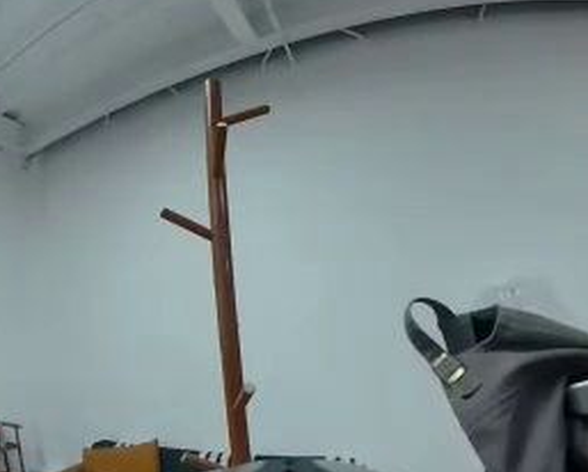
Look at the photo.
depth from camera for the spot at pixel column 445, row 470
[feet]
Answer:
about 3.9 feet
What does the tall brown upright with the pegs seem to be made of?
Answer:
It seems to be made of wood with a brown finish.
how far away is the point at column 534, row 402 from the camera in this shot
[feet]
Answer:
about 0.7 feet
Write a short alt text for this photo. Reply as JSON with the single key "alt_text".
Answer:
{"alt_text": "A brown coat rack with short pegs stands in front of a pale wall, with a dark grey strapped item at the right."}
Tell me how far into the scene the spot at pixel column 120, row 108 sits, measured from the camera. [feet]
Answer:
about 7.5 feet
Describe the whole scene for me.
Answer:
The view looks up at a brown, peg-covered stand against a plain pale wall, with a white beamed ceiling above. A dark grey fabric-like item with a buckled strap comes in from the right. Along the bottom edge there are an orange-brown object and some dark and white patterned things.
